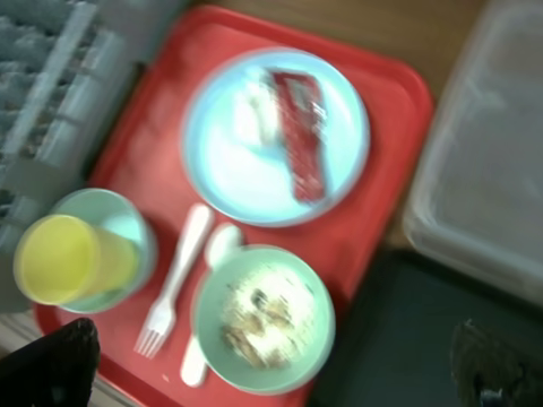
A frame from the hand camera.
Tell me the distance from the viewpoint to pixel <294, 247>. 35.9 cm
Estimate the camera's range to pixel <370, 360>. 32.6 cm
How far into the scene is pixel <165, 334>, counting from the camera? 36.4 cm
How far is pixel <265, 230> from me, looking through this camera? 36.8 cm
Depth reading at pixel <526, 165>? 33.2 cm
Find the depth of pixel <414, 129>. 35.0 cm
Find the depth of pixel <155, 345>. 36.5 cm
